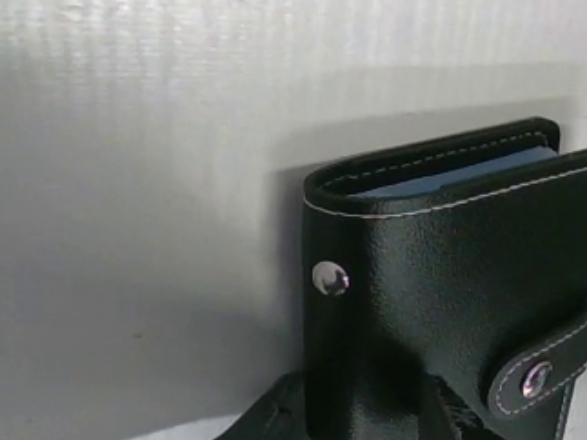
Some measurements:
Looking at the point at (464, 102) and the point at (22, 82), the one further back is the point at (464, 102).
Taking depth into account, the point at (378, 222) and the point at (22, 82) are 5.7 centimeters apart.
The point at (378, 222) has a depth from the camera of 12.1 centimeters.
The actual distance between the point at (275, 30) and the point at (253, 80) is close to 0.9 centimeters.
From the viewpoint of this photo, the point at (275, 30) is 12.0 centimeters away.
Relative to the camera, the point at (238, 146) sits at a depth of 12.4 centimeters.
